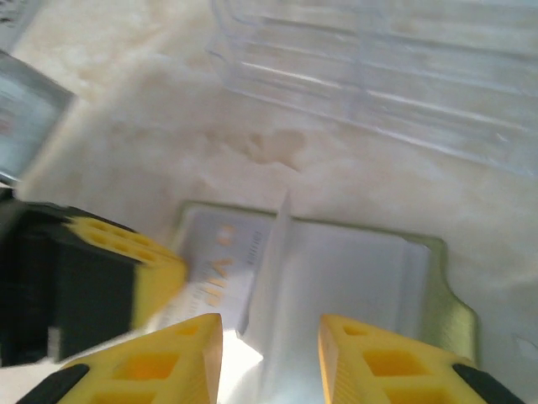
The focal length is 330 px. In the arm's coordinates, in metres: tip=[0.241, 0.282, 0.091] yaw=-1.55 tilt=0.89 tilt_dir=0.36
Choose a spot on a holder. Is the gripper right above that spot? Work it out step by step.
Holder: at (378, 68)
Where the gripper would land: (332, 332)
Gap right in the picture ≈ 0.040 m
Gap up in the picture ≈ 0.150 m
Picture right, in the arm's axes = (cos(yaw), sin(yaw)) = (cos(-1.55), sin(-1.55)) = (0.021, -1.000)
Picture up, in the arm's axes = (-sin(yaw), cos(yaw)) = (1.000, 0.021)
Move = gap right · picture right + gap up · picture up = 0.040 · (0.021, -1.000) + 0.150 · (1.000, 0.021) = (0.151, -0.037) m
New position = tip + move = (0.241, 0.282) + (0.151, -0.037) = (0.392, 0.245) m
Distance to move = √(0.151² + (-0.037)²) = 0.155 m
Lined up (within 0.02 m)? 0.155 ≥ 0.02, so no
